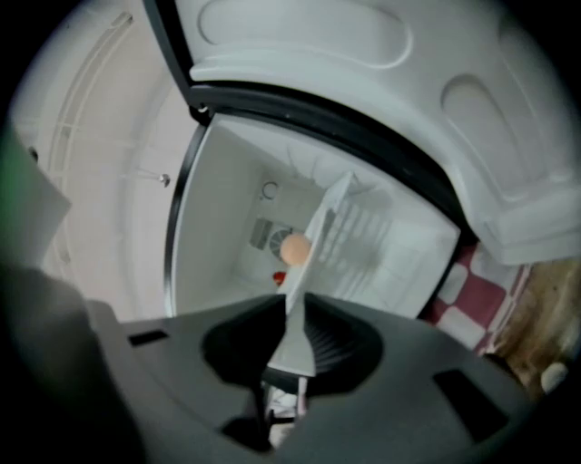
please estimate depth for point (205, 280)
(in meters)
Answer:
0.265m, roughly.
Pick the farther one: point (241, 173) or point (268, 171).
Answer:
Point (268, 171) is farther.
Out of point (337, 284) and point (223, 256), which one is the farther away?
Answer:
Point (337, 284), it's more distant.
